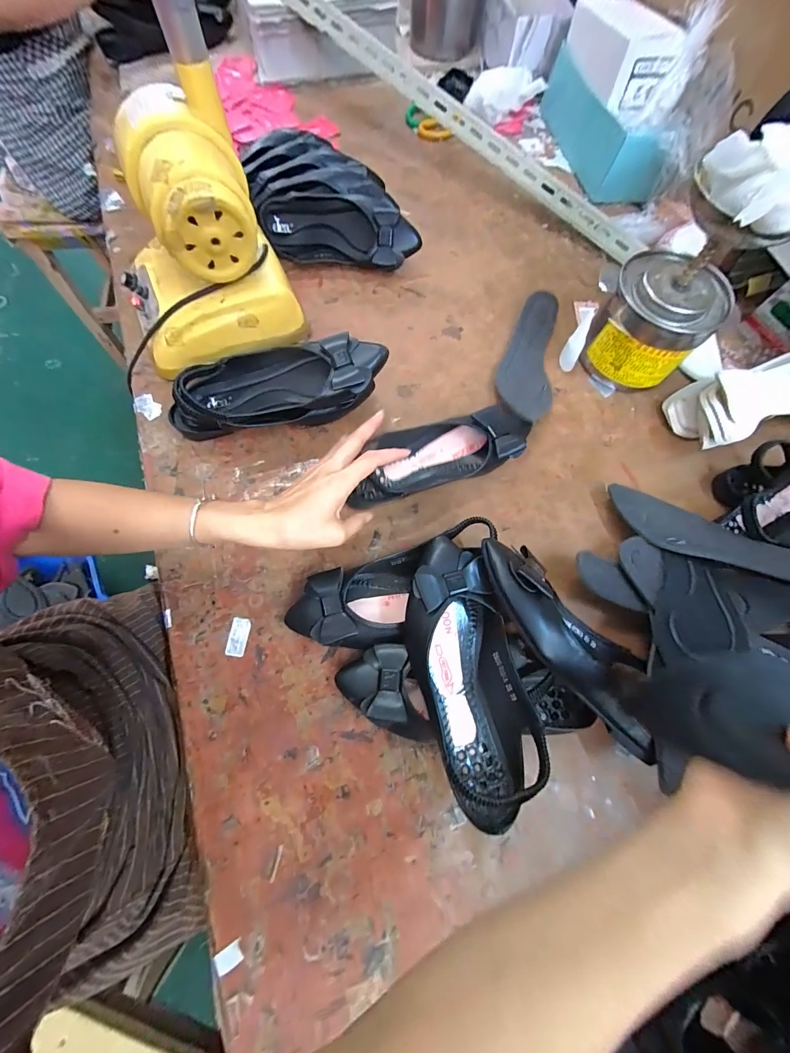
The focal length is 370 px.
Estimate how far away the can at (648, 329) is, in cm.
48.8
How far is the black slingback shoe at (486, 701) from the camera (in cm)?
36.7
